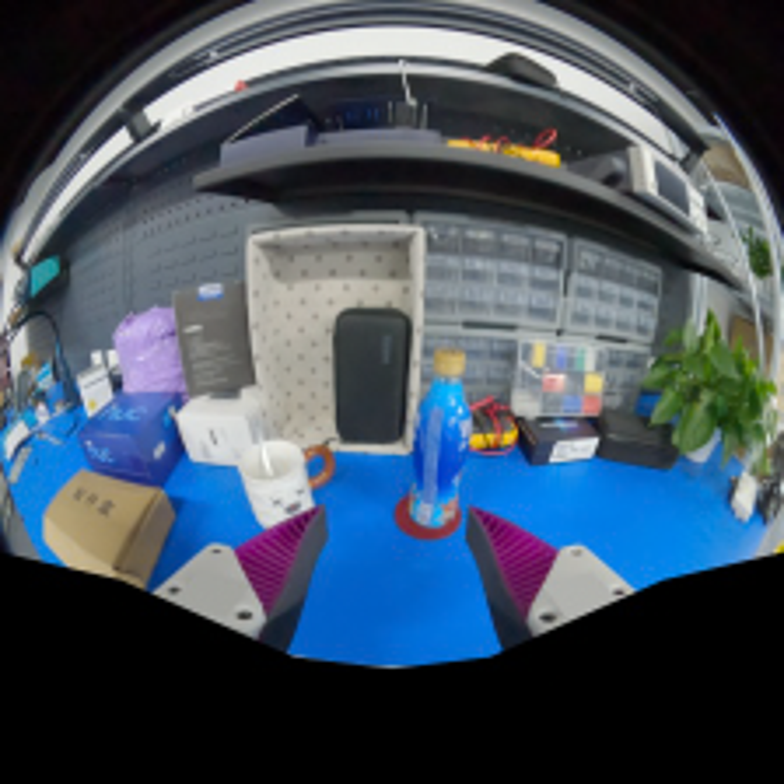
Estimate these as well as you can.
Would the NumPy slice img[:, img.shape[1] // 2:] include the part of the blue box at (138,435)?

no

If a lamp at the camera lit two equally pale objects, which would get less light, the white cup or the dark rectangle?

the dark rectangle

